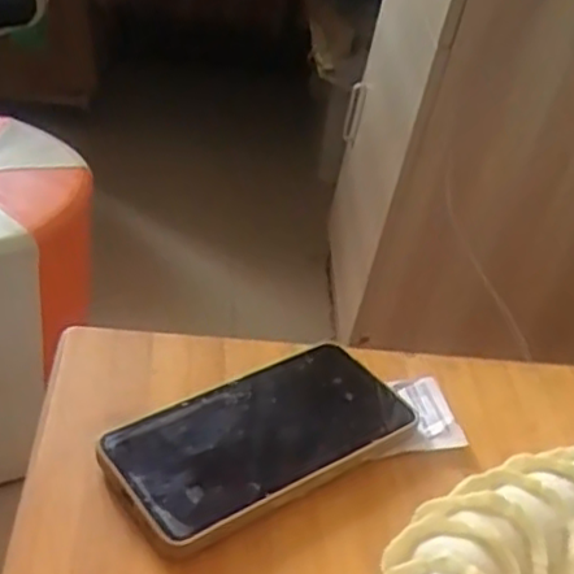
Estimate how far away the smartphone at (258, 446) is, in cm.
43.1
